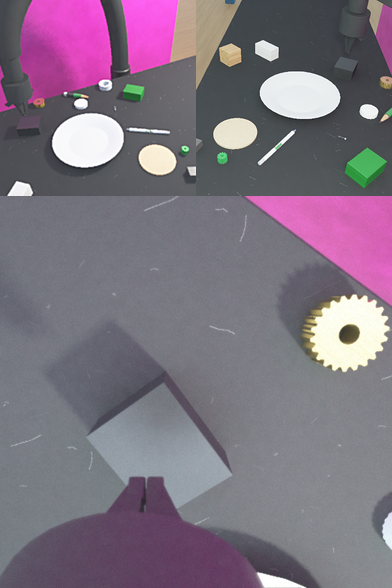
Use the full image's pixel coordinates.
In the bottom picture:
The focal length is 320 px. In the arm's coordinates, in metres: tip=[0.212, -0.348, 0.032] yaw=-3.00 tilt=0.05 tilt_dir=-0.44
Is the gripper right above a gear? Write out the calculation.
Gear: at (354, 335)
Spot straight below the gripper: (152, 452)
Offset right in the picture: about 0.117 m
Offset up in the picture: about 0.066 m
Picture right, in the arm's axes = (cos(yaw), sin(yaw)) = (cos(-3.00), sin(-3.00)) = (-0.990, -0.141)
Picture up, in the arm's axes = (-sin(yaw), cos(yaw)) = (0.141, -0.990)
Move = offset right * picture right + offset up * picture up = 0.117 * (-0.990, -0.141) + 0.066 * (0.141, -0.990) = (-0.107, -0.082) m
Goal = tip + move = (0.212, -0.348) + (-0.107, -0.082) = (0.105, -0.430) m
Length of the move = sqrt((-0.107)^2 + (-0.082)^2) = 0.135 m
Lined up (within 0.02 m)? 0.135 >= 0.02, so no
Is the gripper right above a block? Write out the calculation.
Block: at (161, 442)
Spot straight below the gripper: (152, 452)
Offset right in the picture: about 0.005 m
Offset up in the picture: about 0.007 m
Picture right, in the arm's axes = (cos(yaw), sin(yaw)) = (cos(-3.00), sin(-3.00)) = (-0.990, -0.141)
Picture up, in the arm's axes = (-sin(yaw), cos(yaw)) = (0.141, -0.990)
Move = offset right * picture right + offset up * picture up = 0.005 * (-0.990, -0.141) + 0.007 * (0.141, -0.990) = (-0.004, -0.008) m
Goal = tip + move = (0.212, -0.348) + (-0.004, -0.008) = (0.208, -0.356) m
Length of the move = sqrt((-0.004)^2 + (-0.008)^2) = 0.009 m
Lined up (within 0.02 m)? 0.009 < 0.02, so yes
